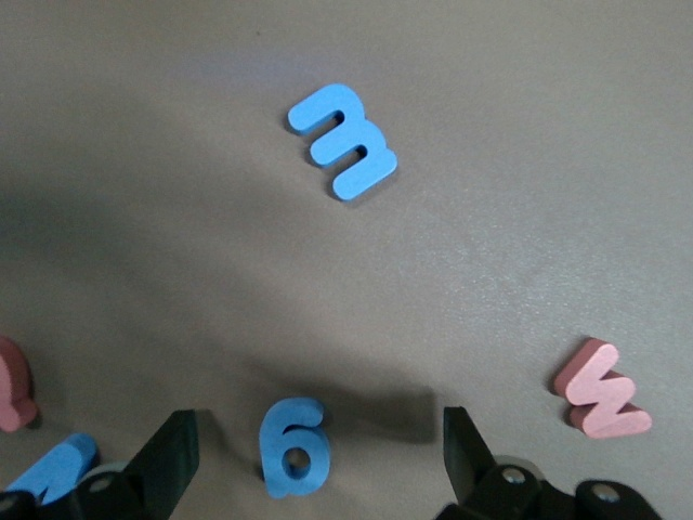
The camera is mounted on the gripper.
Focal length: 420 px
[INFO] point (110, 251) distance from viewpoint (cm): 15
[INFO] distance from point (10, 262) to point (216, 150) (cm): 8
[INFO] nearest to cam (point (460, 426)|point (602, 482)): point (602, 482)
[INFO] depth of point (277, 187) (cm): 15
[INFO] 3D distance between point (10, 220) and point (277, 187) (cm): 9
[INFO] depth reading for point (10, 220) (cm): 15
